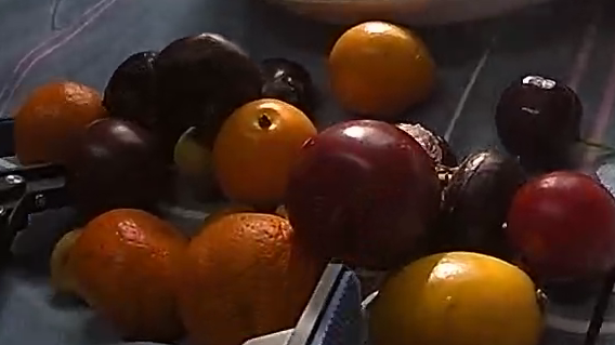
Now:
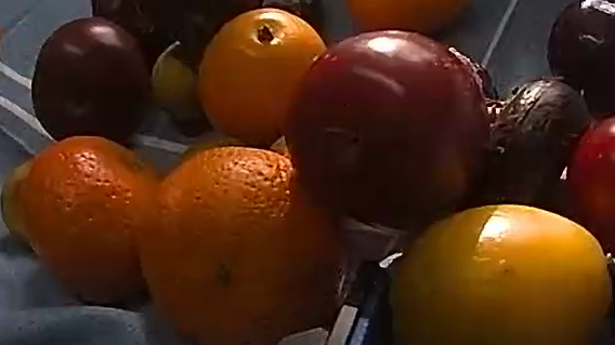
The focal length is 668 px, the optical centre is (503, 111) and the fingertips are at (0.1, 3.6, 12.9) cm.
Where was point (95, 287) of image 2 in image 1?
[141, 327]
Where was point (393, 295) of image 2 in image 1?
[367, 325]
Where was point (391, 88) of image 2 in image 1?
[362, 166]
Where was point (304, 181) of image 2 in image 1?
[301, 237]
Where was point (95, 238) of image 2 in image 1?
[140, 289]
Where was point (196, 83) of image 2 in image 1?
[211, 161]
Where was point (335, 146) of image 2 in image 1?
[322, 211]
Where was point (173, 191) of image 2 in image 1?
[200, 249]
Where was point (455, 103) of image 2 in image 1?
[412, 176]
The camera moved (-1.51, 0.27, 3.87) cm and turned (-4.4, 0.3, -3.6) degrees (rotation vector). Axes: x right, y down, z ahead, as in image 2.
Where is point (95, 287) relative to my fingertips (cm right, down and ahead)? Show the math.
In image 1: (141, 327)
Lens distortion: too large to triangulate
Estimated depth ≈ 12.6 cm
Right of the camera ≈ -9.2 cm
Down from the camera ≈ 3.9 cm
From the fingertips = (right, down, depth) - fingertips = (-9.2, 3.9, 12.6) - (0.1, 3.6, 12.9) = (-9.3, 0.3, -0.3) cm
Between the fingers? no
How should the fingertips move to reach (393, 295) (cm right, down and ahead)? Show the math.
In image 1: (367, 325)
Lens distortion: too large to triangulate
Estimated depth ≈ 11.6 cm
Right of the camera = (x - centre x) · depth / focal length = (393 - 503) · 11.6 / 668 = -1.9 cm
Down from the camera = (y - centre y) · depth / focal length = (295 - 111) · 11.6 / 668 = 3.2 cm
From the fingertips = (right, down, depth) - fingertips = (-1.9, 3.2, 11.6) - (0.1, 3.6, 12.9) = (-2.0, -0.4, -1.3) cm
Between the fingers? maybe
